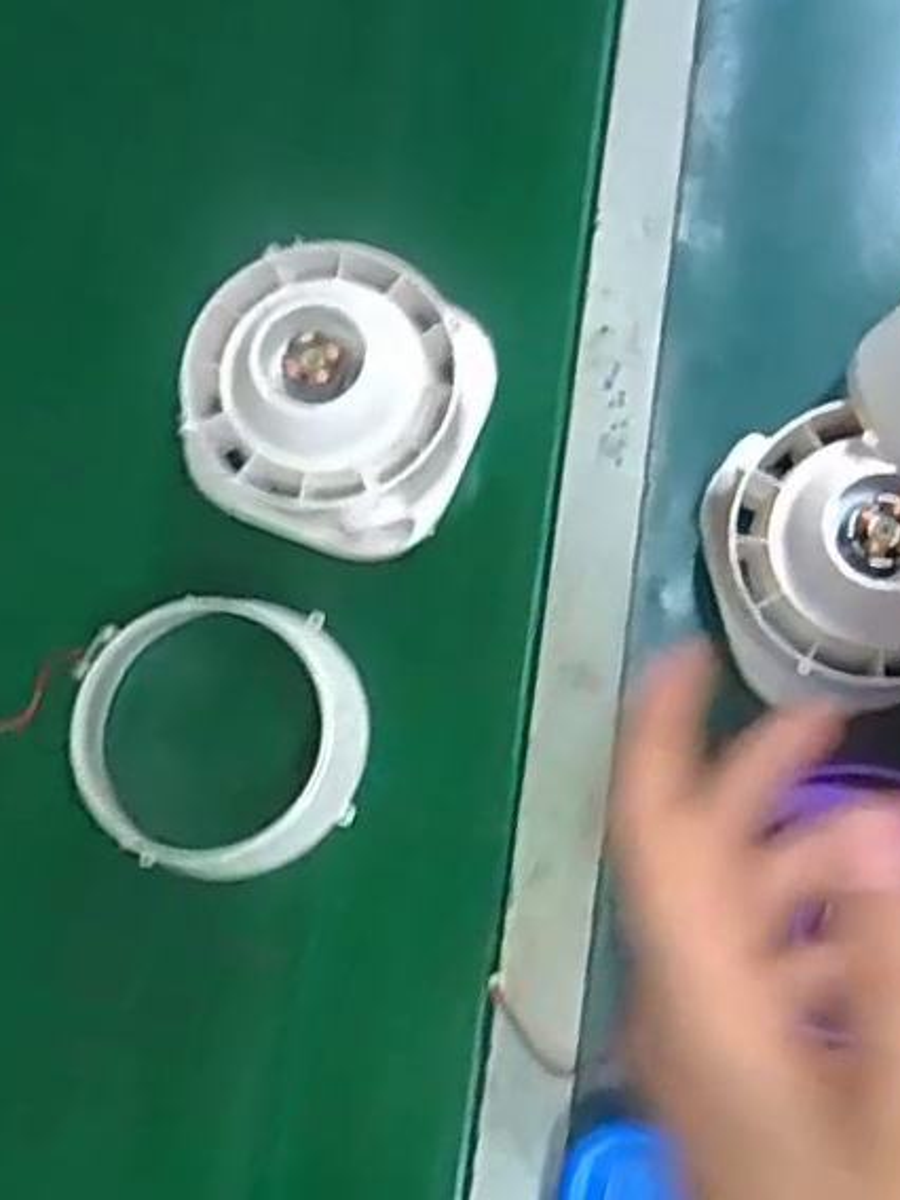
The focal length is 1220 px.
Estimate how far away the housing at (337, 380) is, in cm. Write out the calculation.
Edge pixels: (177, 392), (496, 392)
True span: about 15.2 cm
Span in pixels = 496 - 177 = 319 px
Depth = focal length * true span / span in pixels = 1220 * 15.2 / 319 = 58.1 cm
